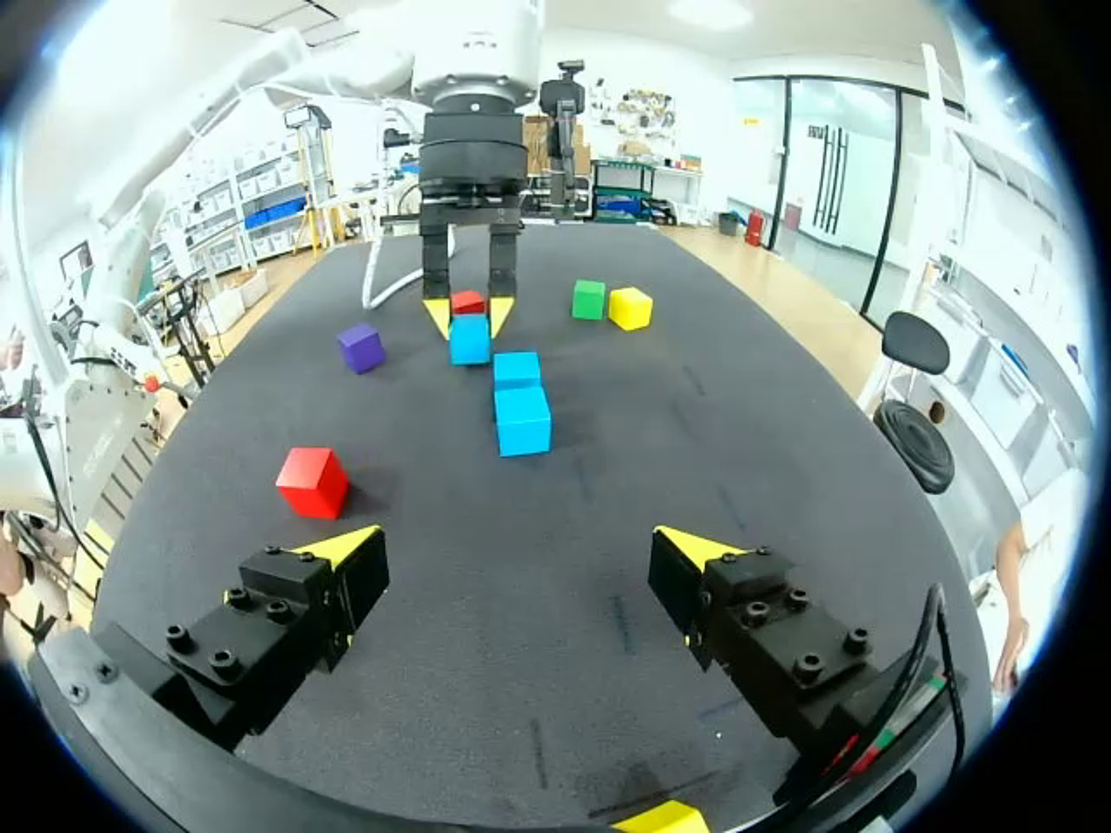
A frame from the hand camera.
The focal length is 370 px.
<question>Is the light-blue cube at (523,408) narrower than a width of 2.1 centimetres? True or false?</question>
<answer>false</answer>
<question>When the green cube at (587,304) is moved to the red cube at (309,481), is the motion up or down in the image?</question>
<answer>down</answer>
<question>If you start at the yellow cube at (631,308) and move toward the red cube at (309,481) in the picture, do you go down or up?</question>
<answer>down</answer>
